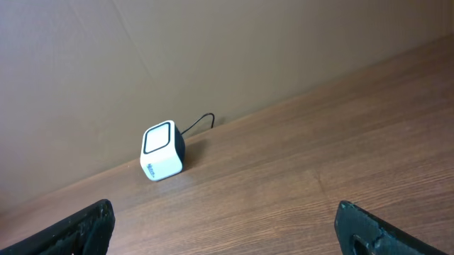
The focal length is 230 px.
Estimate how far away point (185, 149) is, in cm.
60.4
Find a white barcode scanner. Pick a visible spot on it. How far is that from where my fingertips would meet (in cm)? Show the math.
Where the fingertips would meet: pixel (224, 211), depth ≈ 9.5 cm
White barcode scanner: pixel (163, 142), depth ≈ 52.2 cm
Forward = object depth − fingertip depth = 52.2 − 9.5 = 42.7 cm
Right of the fingertips ≈ -13.9 cm
Down from the fingertips ≈ 0.0 cm
Total distance = √(forward² + right² + down²) = √(42.7² + (-13.9)² + 0.0²) = 44.9 cm
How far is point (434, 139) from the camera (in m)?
0.303
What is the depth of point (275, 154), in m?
0.426
